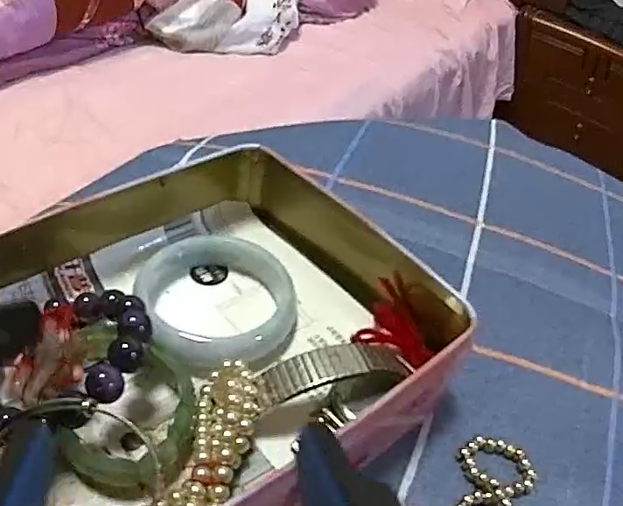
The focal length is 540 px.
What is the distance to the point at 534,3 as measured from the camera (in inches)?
58.73

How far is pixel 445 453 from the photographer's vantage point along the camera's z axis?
20.4 centimetres

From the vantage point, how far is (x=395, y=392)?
6.55 inches

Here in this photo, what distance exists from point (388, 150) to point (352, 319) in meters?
0.154

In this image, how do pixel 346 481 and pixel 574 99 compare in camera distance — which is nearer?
pixel 346 481

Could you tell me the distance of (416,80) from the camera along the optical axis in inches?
37.71

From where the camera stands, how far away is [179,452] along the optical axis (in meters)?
0.178

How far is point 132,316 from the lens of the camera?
19.4cm

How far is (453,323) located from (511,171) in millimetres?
190

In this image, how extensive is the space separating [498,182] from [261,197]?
0.164 m

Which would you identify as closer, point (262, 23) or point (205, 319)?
point (205, 319)

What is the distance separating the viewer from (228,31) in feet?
2.944

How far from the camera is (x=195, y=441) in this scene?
0.183m

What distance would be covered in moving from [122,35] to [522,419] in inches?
37.80

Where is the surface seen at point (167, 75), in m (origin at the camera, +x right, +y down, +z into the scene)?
(-0.220, -0.291, 0.818)

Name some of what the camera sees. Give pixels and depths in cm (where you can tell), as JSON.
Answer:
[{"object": "dark purple bead bracelet", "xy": [126, 325]}, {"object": "pale jade bangle", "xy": [218, 298]}, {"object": "pink metal tin", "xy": [367, 242], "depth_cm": 23.7}, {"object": "green bangle", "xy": [130, 443]}, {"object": "metal watch band", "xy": [323, 373]}]

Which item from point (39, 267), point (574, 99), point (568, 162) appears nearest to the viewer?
point (39, 267)

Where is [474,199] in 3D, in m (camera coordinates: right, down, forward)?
(0.104, -0.034, 0.329)
